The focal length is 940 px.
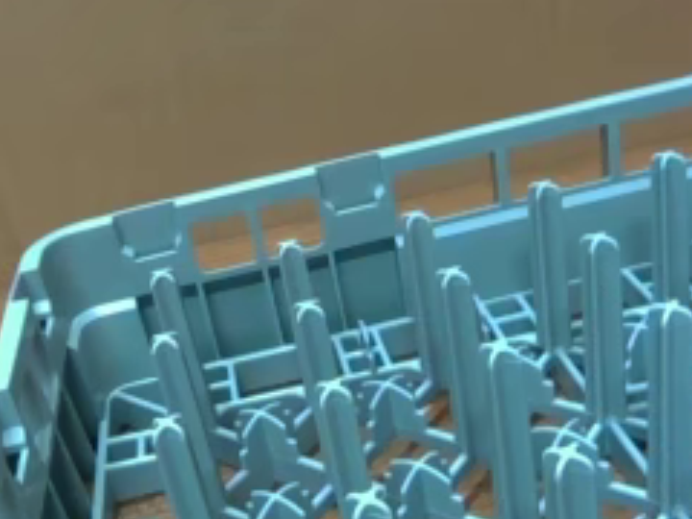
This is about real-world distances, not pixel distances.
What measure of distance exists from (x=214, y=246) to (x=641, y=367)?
201 millimetres

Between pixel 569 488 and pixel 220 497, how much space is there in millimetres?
171

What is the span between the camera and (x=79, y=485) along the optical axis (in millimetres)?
349

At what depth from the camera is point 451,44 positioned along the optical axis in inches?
23.62

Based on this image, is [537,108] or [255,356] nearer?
[255,356]

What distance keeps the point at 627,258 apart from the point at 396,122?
214mm

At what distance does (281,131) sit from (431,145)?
0.200m

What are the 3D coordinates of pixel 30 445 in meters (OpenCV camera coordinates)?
(-0.107, 0.063, 0.304)

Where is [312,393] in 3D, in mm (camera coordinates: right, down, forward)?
(-16, 58, 405)

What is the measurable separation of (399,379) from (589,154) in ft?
0.908

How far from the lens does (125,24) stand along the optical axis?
0.561 metres

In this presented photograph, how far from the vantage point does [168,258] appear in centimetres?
42.6

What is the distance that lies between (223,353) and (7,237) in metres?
0.237

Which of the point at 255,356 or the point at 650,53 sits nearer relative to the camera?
the point at 255,356

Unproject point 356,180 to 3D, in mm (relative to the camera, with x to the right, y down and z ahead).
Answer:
(3, -36, 427)

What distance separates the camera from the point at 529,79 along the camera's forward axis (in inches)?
24.33

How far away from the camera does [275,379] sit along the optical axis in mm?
446

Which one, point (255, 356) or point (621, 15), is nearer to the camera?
point (255, 356)

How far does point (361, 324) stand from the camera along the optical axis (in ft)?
1.502

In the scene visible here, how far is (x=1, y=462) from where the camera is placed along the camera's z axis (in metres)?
0.274

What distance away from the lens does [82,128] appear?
58.3 centimetres
